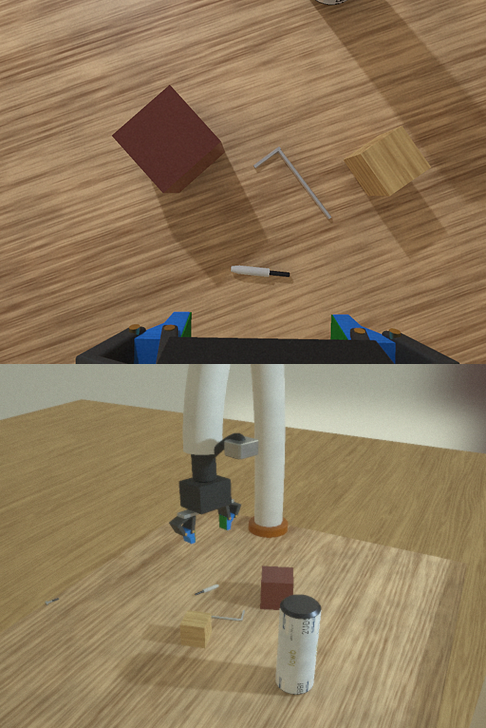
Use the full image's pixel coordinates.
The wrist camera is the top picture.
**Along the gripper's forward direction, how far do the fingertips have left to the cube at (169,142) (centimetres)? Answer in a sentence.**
Only counting the approach direction, the cube at (169,142) is forward of the fingertip plane by 6.4 cm.

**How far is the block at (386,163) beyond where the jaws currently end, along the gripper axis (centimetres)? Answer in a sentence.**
The gripper's remaining advance to be level with the block at (386,163) is 8.0 cm.

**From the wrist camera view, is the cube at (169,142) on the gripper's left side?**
Yep

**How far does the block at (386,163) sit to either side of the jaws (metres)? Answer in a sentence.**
The TCP must translate sideways to align with the block at (386,163), by 0.101 m right.

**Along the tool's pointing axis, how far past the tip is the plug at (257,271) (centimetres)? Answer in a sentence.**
The plug at (257,271) lies ahead of the gripper tips, along the gripper axis, by 10.5 cm.

